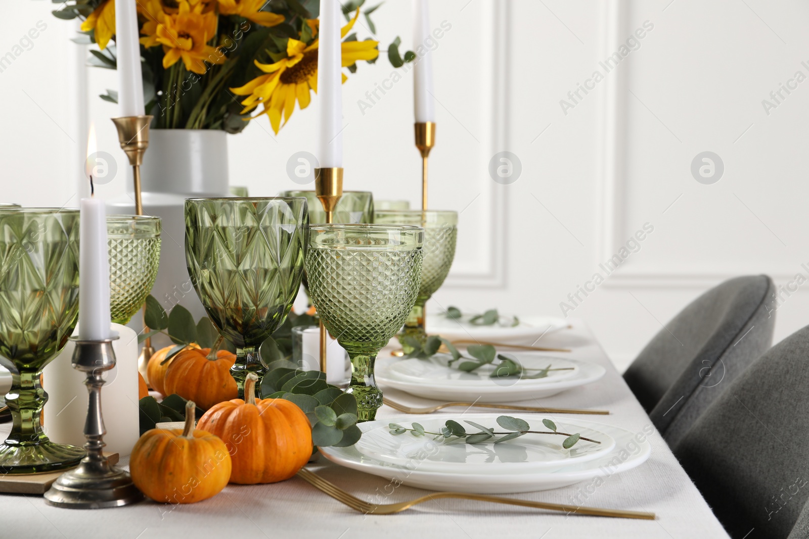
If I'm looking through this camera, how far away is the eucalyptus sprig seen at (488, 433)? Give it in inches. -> 35
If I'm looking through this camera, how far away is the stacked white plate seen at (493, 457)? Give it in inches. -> 34
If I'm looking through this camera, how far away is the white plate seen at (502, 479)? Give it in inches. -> 31
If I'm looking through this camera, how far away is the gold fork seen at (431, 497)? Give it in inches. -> 31
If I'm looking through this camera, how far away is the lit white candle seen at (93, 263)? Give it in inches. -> 31
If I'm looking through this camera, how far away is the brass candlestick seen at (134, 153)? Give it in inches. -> 45
